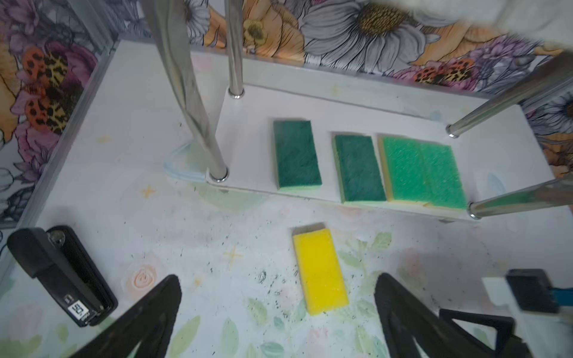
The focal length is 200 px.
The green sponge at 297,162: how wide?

~67 millimetres

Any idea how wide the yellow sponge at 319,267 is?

~70 millimetres

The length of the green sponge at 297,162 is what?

~116 millimetres

